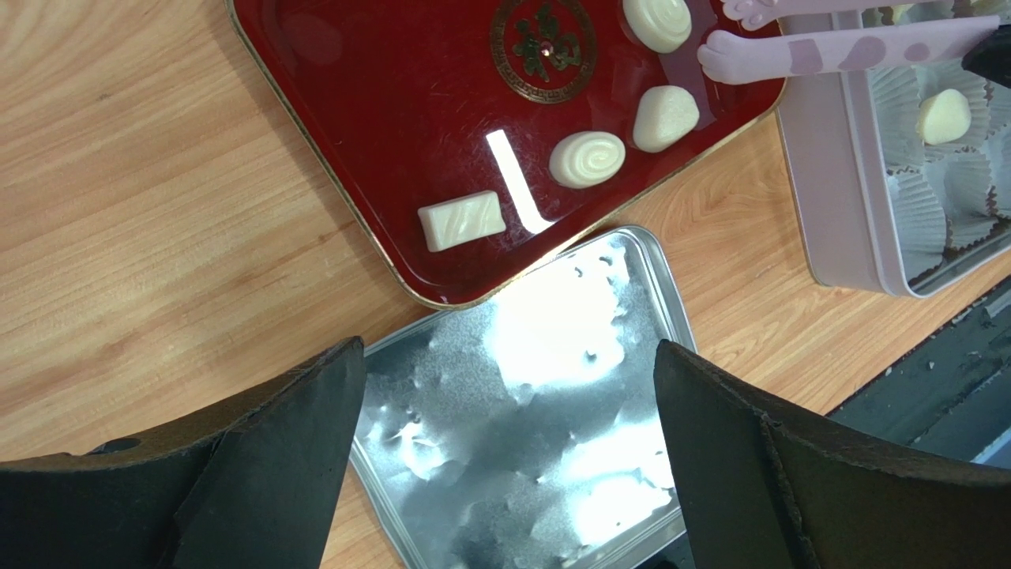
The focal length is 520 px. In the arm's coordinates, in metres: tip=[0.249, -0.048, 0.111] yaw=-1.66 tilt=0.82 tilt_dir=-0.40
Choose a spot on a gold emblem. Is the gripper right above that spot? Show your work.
Gold emblem: at (542, 28)
Where the gripper would land: (452, 312)
Error right in the image ≈ 0.047 m
Error up in the image ≈ 0.133 m
Image right, in the arm's axes = (cos(yaw), sin(yaw)) = (cos(-1.66), sin(-1.66)) = (-0.089, -0.996)
Image up, in the arm's axes = (-sin(yaw), cos(yaw)) = (0.996, -0.089)
Move = error right × image right + error up × image up = 0.047 × (-0.089, -0.996) + 0.133 × (0.996, -0.089) = (0.128, -0.059) m
New position = tip + move = (0.249, -0.048) + (0.128, -0.059) = (0.377, -0.107) m
Distance to move = √(0.128² + (-0.059)²) = 0.141 m
Lined up (within 0.02 m)? 0.141 ≥ 0.02, so no
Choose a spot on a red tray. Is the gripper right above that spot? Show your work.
Red tray: at (408, 92)
Where the gripper would land: (452, 312)
Error right in the image ≈ -0.017 m
Error up in the image ≈ 0.098 m
Image right, in the arm's axes = (cos(yaw), sin(yaw)) = (cos(-1.66), sin(-1.66)) = (-0.089, -0.996)
Image up, in the arm's axes = (-sin(yaw), cos(yaw)) = (0.996, -0.089)
Move = error right × image right + error up × image up = -0.017 × (-0.089, -0.996) + 0.098 × (0.996, -0.089) = (0.099, 0.008) m
New position = tip + move = (0.249, -0.048) + (0.099, 0.008) = (0.348, -0.040) m
Distance to move = √(0.099² + 0.008²) = 0.099 m
Lined up (within 0.02 m)? 0.099 ≥ 0.02, so no
